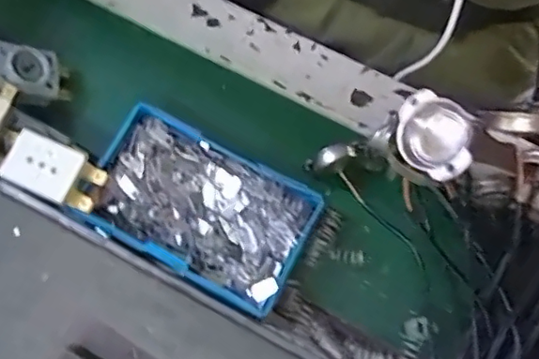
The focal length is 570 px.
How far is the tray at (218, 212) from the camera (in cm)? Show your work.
Edge pixels: (101, 161), (297, 263)
Real size ≈ 11.9 cm
Size in the image = √((297 - 101)² + (263 - 161)²) = 221 px
Distance = focal length · real size / size in the image = 570 · 11.9 / 221 = 30.7 cm
